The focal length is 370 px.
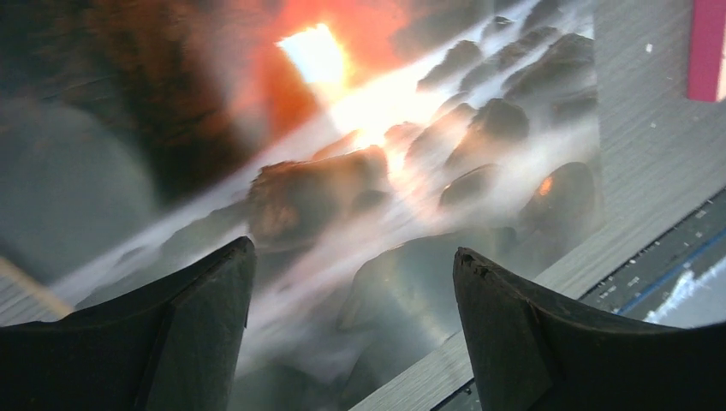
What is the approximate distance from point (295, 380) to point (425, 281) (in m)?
0.103

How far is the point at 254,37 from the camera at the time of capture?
14.6 cm

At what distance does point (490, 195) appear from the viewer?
230 millimetres

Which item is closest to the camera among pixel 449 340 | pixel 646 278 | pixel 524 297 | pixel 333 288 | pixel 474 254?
pixel 524 297

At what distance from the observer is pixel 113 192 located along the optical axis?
0.491 ft

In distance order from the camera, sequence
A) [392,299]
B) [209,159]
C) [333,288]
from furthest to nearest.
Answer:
[392,299]
[333,288]
[209,159]

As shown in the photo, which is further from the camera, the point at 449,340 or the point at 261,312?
the point at 449,340

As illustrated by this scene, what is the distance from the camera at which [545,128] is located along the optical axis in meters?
0.224

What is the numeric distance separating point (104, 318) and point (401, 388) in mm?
252

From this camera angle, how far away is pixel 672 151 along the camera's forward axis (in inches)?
11.52

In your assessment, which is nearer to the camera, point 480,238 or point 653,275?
point 480,238

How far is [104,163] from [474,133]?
17.7 centimetres

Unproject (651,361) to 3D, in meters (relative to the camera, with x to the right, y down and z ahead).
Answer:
(0.039, 0.021, 0.050)

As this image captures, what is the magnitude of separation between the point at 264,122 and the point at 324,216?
0.186 feet

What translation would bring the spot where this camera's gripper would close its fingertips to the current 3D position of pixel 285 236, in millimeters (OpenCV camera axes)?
(-36, -3, 38)

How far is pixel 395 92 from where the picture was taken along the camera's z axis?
178 mm

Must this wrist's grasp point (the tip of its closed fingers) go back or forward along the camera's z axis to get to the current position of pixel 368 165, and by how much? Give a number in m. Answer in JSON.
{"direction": "forward", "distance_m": 0.040}

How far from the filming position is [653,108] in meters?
0.261

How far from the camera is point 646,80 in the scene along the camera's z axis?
0.246 metres

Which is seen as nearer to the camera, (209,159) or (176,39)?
(176,39)

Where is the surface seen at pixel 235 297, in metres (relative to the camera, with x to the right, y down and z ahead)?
(-0.042, 0.030, 0.121)

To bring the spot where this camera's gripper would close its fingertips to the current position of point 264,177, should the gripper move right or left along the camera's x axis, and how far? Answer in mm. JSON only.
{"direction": "left", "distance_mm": 42}

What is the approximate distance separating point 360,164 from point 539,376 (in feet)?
0.423

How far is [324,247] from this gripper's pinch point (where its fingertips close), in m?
0.053

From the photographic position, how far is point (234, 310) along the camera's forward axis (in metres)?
0.121

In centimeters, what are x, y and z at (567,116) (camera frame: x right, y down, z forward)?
(12.6, -5.6, 22.6)

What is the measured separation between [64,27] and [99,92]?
22mm
